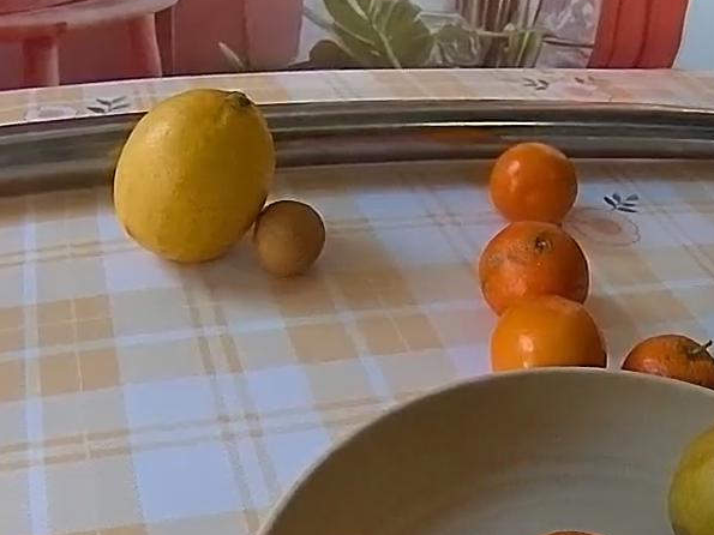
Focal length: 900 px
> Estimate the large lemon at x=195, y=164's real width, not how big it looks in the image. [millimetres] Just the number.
52
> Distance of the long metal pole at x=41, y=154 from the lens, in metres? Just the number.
0.342
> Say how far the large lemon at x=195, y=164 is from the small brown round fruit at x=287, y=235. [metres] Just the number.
0.042
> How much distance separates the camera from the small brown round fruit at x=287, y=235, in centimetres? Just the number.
30.7
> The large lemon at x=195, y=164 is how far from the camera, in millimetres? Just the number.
285
